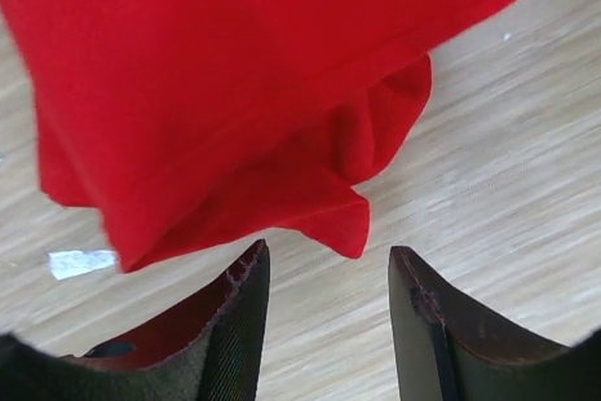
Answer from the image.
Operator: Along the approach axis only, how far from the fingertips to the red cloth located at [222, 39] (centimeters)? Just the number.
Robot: 3.4
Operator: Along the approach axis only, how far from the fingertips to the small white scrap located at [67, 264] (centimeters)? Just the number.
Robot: 3.3
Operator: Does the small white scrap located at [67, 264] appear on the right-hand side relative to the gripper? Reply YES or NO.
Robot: NO
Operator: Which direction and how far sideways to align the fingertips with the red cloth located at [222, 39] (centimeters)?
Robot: left: 2.8
